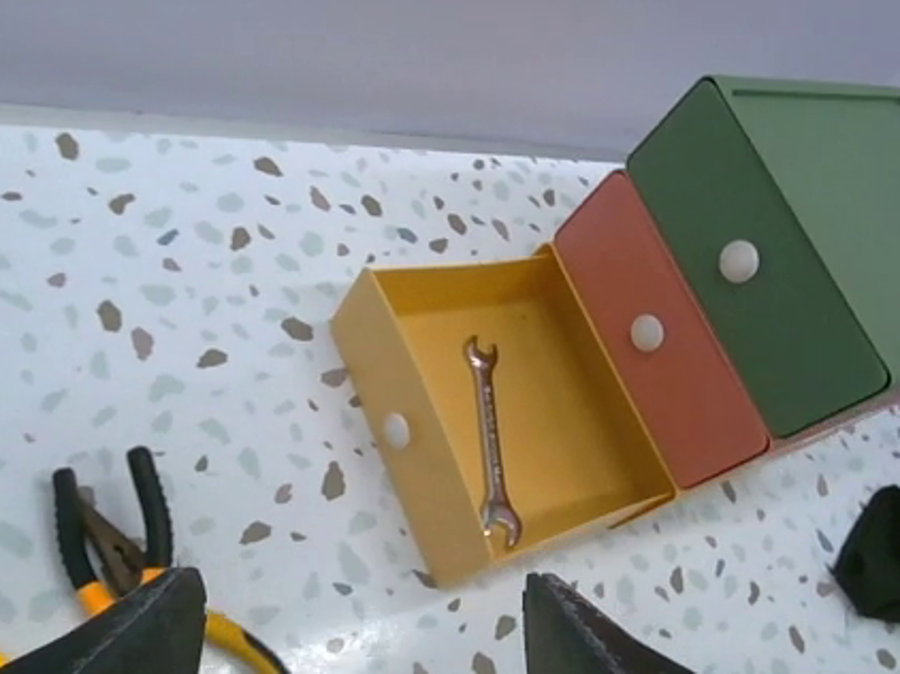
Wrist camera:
Q1. In the camera view, which side of the white knob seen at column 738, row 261, left or right, faces away from the gripper? Return JSON.
A1. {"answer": "right"}

Q2. If something struck the white knob on its right as seen in the photo, would the white knob move toward the middle or the edge of the frame? Return JSON.
A2. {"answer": "the middle"}

